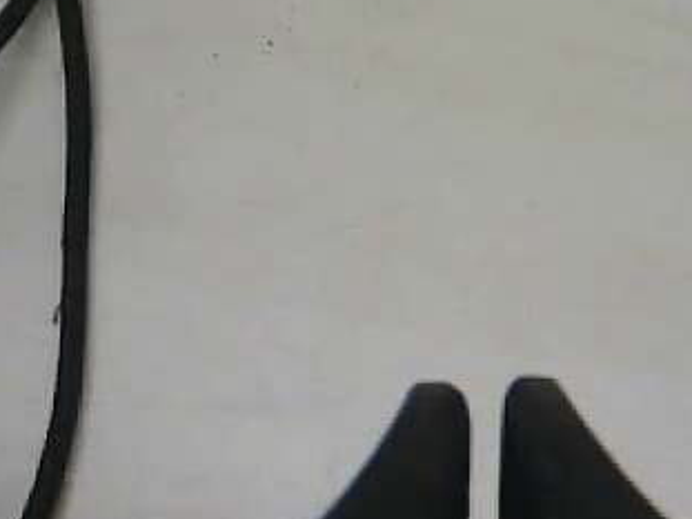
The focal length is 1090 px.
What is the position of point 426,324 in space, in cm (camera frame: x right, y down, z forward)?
(2.2, 1.7, 29.4)

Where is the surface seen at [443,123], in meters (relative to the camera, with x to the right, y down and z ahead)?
(0.028, -0.039, 0.314)

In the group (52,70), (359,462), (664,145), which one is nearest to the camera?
(359,462)

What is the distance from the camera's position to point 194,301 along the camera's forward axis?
0.303 m

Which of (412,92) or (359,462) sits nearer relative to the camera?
(359,462)

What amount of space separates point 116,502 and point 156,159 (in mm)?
95

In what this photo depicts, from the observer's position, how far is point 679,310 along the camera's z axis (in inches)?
11.34

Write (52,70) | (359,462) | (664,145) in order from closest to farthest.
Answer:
(359,462) → (664,145) → (52,70)

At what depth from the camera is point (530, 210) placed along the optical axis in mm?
302

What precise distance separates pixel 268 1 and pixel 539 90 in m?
0.087

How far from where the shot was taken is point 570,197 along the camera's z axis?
0.302 m

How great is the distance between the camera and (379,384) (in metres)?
0.290

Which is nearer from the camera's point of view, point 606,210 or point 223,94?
point 606,210

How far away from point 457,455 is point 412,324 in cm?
19.7

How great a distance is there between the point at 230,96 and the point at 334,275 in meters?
0.064

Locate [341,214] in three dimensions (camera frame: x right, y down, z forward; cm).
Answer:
(-0.1, -1.2, 30.7)

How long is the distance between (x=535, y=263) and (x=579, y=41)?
0.235ft

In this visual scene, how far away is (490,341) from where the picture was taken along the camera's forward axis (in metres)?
0.291

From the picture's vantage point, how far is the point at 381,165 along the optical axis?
31.1cm

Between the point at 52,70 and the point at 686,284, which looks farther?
the point at 52,70

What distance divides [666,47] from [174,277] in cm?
15.6

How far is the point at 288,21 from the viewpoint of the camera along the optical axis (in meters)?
0.330

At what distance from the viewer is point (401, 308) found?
0.296 m
